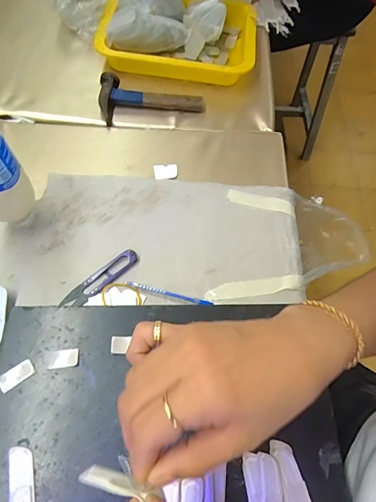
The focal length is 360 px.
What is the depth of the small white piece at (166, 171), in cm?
49.2
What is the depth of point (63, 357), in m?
0.33
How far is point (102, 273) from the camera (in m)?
0.41
